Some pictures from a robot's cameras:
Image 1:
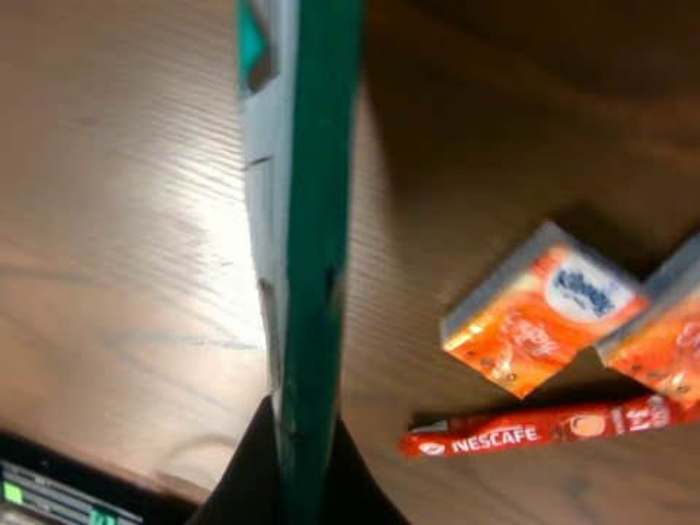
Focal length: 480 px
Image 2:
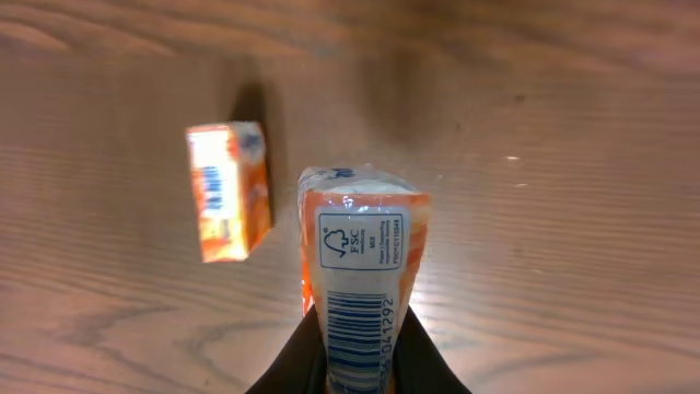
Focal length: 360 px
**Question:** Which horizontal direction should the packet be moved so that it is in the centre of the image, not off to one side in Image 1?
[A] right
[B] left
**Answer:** B

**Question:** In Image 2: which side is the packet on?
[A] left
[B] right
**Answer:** A

